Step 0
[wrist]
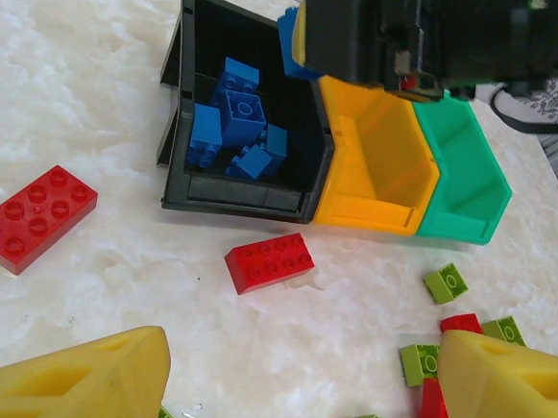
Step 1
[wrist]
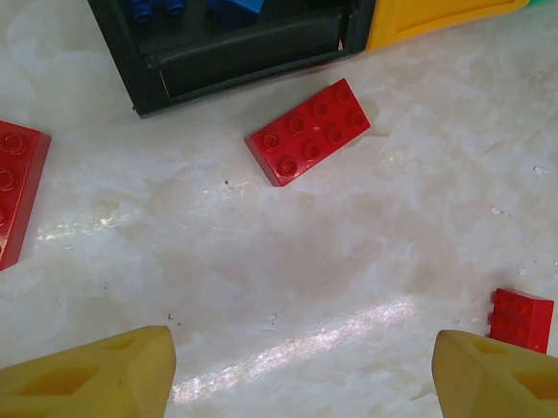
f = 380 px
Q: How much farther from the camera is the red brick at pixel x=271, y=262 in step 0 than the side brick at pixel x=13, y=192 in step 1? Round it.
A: 13 cm
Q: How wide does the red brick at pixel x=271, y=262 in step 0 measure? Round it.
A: 3 cm
